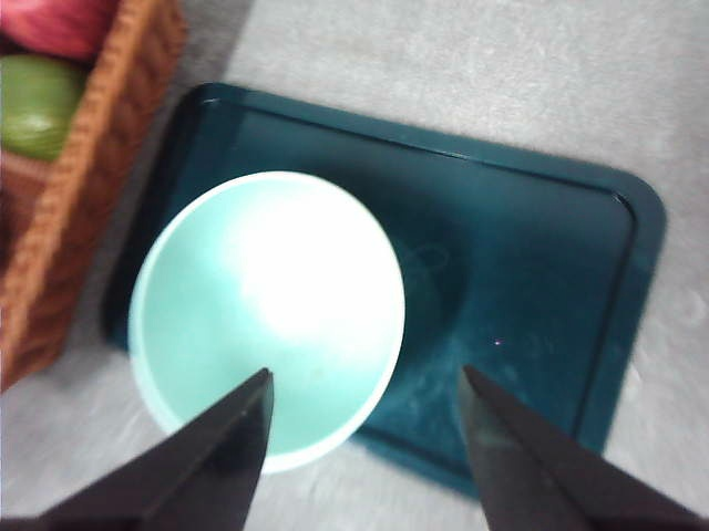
Using the gripper's own axes, the move from the fingertips to the basket at pixel (78,199) is 14 cm left, 1 cm up and 14 cm forward.
Your fingertips get to the green fruit at pixel (39,105) if you move the hand 17 cm left, 6 cm up and 17 cm forward.
The Euclidean distance from the gripper fingertips to the red fruit at pixel (55,22) is 26 cm.
To line up with the dark rectangular plate at pixel (532,278), the gripper must shift right.
